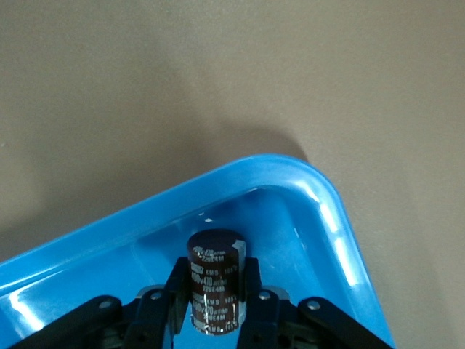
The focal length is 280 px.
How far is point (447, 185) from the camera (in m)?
0.153
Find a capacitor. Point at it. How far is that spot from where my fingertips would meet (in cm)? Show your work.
Where the fingertips would meet: pixel (217, 284), depth ≈ 16.4 cm
Capacitor: pixel (214, 282), depth ≈ 13.3 cm
Ahead = object depth − fingertip depth = 13.3 − 16.4 = -3.1 cm
Right of the fingertips ≈ 0.1 cm
Down from the fingertips ≈ -1.3 cm
Total distance = √(ahead² + right² + down²) = √((-3.1)² + 0.1² + (-1.3)²) = 3.4 cm
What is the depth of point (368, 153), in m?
0.149
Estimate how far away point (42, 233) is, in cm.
16.4
